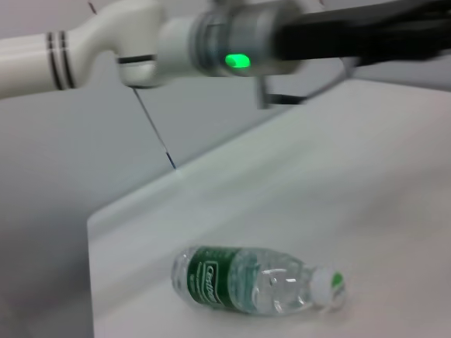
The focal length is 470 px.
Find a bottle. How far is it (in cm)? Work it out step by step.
Pixel: (258, 287)
Endpoints: (255, 315), (260, 248)
Span in pixels = sqrt((260 - 255)^2 + (315 - 248)^2) = 67 px
Actual span: about 6.1 cm
Distance from the camera = focal length * actual span / span in pixels = 470 * 6.1 / 67 = 42.8 cm
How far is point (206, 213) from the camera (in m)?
0.694
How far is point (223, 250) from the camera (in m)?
0.469
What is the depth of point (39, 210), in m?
0.850
